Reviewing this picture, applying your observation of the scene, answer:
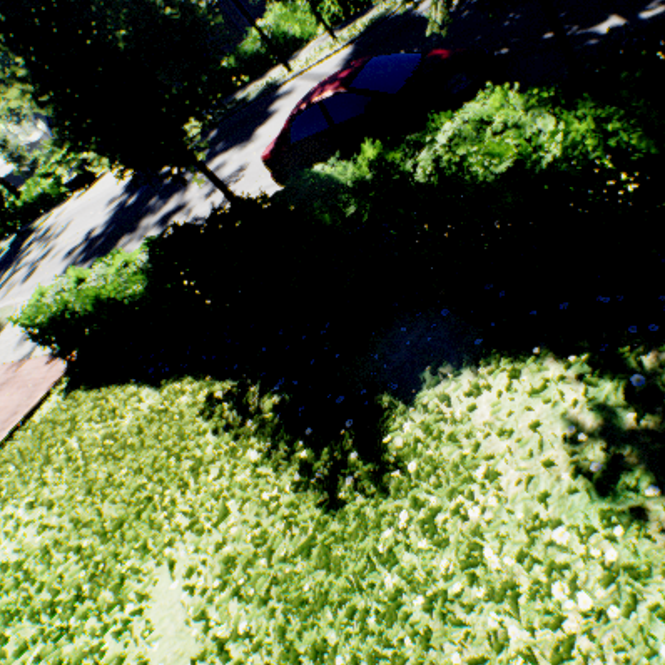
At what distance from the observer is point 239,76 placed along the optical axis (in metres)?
25.1

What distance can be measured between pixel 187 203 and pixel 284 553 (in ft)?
46.2

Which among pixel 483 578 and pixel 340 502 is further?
pixel 340 502

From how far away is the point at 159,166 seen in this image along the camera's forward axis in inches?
389

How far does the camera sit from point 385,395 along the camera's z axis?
564 centimetres

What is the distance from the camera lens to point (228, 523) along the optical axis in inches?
228

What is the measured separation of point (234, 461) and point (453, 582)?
124 inches

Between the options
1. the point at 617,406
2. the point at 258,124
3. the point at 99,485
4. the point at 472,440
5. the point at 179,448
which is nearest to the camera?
the point at 617,406

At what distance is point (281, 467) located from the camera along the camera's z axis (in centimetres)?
592

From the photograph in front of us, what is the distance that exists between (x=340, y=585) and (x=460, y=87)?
276 inches

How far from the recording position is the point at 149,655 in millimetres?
5194

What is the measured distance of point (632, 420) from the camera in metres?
3.87

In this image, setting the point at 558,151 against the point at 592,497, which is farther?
the point at 558,151

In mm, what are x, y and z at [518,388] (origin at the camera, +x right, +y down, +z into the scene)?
(1635, 458, 4688)

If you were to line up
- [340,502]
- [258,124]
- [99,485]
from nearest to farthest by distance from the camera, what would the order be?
[340,502] → [99,485] → [258,124]

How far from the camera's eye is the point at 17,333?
1965 cm

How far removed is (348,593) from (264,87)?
2112cm

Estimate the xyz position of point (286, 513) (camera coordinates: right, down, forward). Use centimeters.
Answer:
(-41, 165, 538)

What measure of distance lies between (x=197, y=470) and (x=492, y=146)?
496cm

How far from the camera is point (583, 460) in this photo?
12.7 feet

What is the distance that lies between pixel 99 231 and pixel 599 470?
2332cm

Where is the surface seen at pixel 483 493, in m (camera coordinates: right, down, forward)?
(1.16, 1.18, 4.19)

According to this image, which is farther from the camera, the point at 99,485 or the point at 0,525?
the point at 0,525
